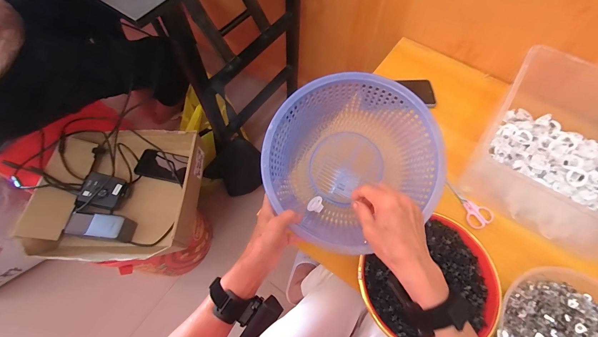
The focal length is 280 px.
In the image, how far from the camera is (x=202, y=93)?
2.193 feet

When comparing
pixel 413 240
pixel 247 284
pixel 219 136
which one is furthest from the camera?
pixel 219 136

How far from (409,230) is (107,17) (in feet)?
2.52

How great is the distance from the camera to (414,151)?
485mm

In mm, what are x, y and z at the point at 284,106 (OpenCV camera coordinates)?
(-23, -100, 447)

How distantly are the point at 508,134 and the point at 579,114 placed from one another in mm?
138

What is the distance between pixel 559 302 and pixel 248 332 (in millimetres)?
480

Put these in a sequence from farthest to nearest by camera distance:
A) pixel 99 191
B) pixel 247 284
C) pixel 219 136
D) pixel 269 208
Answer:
pixel 219 136 → pixel 99 191 → pixel 269 208 → pixel 247 284

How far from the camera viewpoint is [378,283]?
45.4 cm

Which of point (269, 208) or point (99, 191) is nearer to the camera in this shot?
point (269, 208)

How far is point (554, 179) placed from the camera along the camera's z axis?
51.3cm

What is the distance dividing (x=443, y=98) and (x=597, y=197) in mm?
326

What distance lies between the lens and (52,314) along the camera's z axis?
90.9 cm

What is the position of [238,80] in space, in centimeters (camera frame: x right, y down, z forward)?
(-22.3, -32.2, 101.9)

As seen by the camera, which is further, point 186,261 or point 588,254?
point 186,261

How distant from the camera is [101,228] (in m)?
0.61

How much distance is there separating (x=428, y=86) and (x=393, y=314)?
1.616ft

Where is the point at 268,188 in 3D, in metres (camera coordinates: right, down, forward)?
(-0.048, 0.031, 0.435)

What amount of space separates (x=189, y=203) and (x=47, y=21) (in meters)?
0.43

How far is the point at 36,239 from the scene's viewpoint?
0.59 m

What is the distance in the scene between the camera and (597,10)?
48.5cm

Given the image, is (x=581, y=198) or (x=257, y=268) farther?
(x=581, y=198)

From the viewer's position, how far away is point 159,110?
1.07 metres
